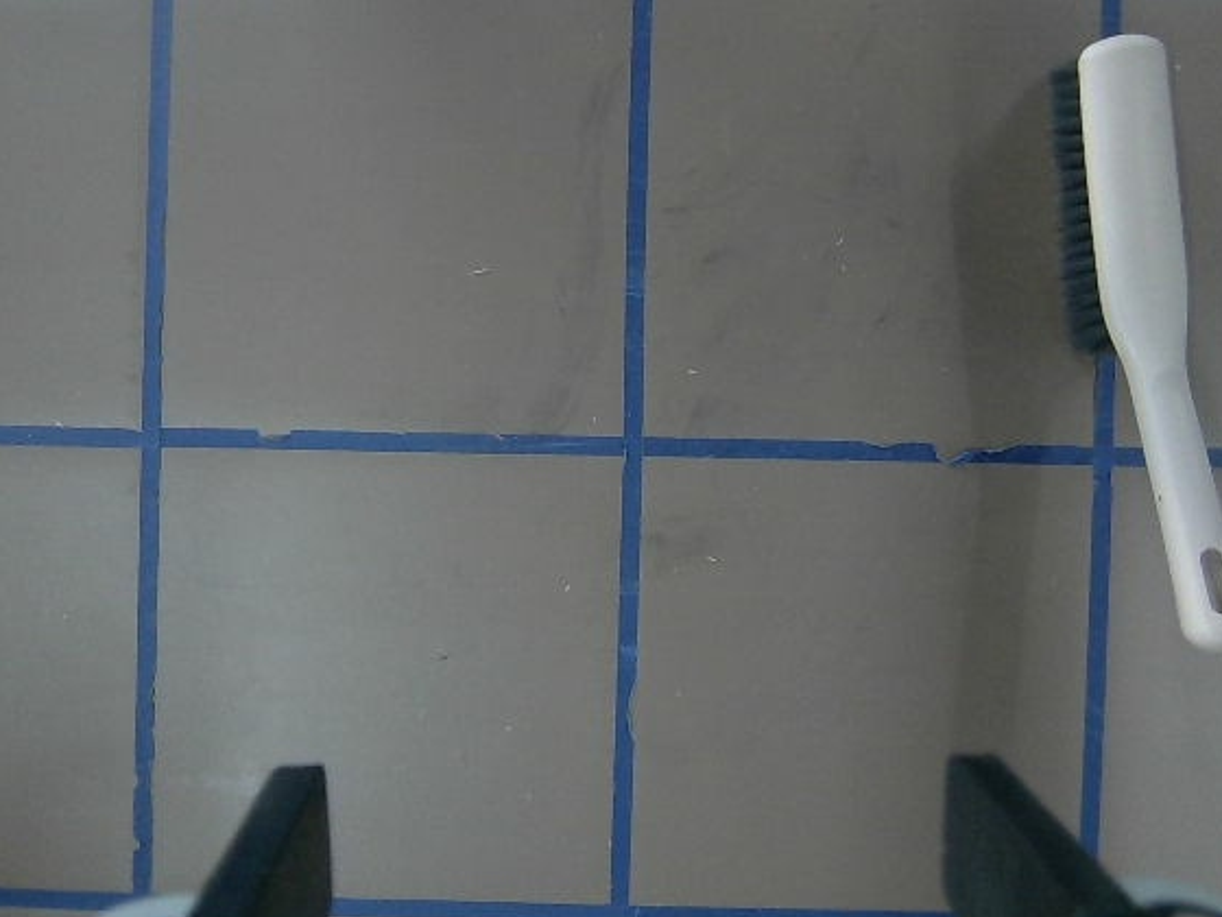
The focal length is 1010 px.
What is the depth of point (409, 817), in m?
0.517
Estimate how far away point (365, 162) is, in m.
0.512
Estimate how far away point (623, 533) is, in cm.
51.4
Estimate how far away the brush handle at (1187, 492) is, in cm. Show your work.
Physical span ≈ 12.3 cm
Edges: (1161, 369), (1220, 649)
Span in pixels = √((1220 - 1161)² + (649 - 369)²) = 286 px
Depth = focal length · physical span / span in pixels = 1010 · 12.3 / 286 = 43.4 cm
